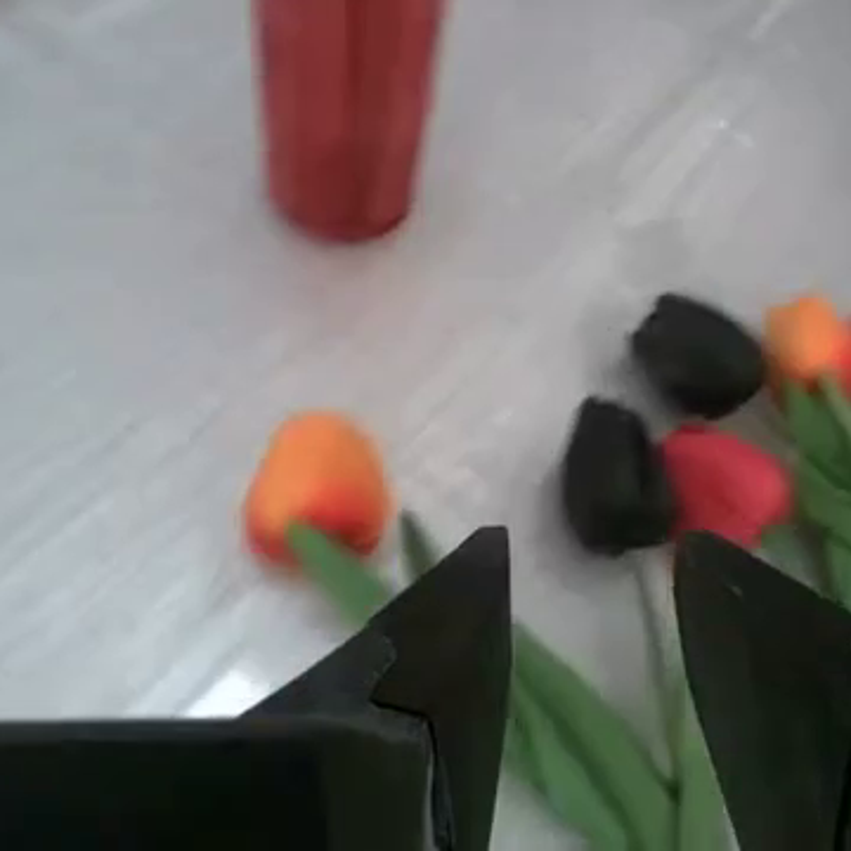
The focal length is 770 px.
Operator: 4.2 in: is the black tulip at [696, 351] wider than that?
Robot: No
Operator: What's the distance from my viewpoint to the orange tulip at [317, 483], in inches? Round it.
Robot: 8
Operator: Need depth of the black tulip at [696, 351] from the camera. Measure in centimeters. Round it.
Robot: 25
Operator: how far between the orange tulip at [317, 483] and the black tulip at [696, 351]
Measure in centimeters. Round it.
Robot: 13
